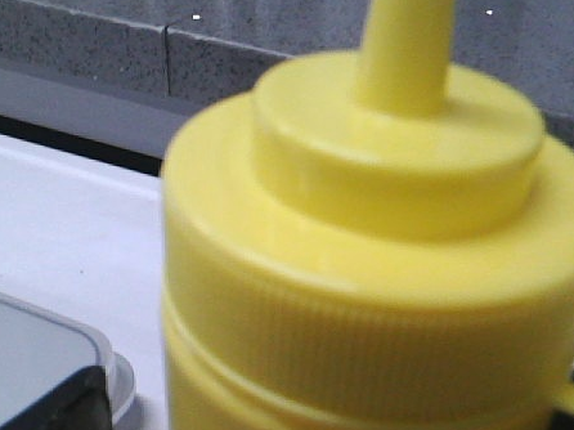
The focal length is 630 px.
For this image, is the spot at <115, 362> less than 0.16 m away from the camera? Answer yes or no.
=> no
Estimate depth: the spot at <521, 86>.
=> 0.315 m
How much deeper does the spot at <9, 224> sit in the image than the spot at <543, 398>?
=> 0.274 m
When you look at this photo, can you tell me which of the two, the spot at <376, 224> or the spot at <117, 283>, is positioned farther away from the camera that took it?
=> the spot at <117, 283>
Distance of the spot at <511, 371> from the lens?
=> 0.069 m
